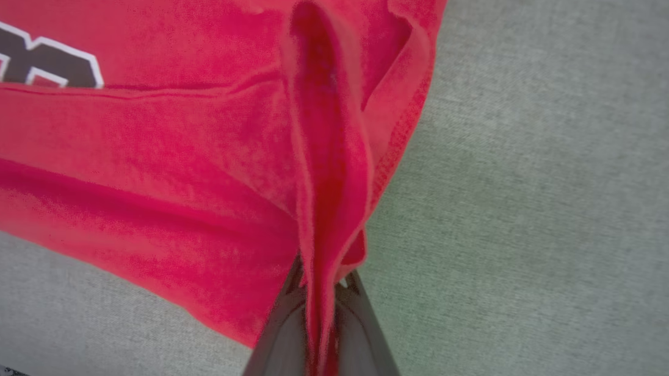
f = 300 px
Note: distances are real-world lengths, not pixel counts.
The distance from the point at (159, 163) to the point at (561, 39) is 17 cm.
From where the picture was taken, the point at (235, 308) is about 13 cm away.
The point at (534, 194) appears at a camera distance of 13 cm.
The vector from the point at (197, 71) to the point at (470, 341) has a length of 17 cm.
The z-distance from the camera to the point at (470, 341) is 14 cm.
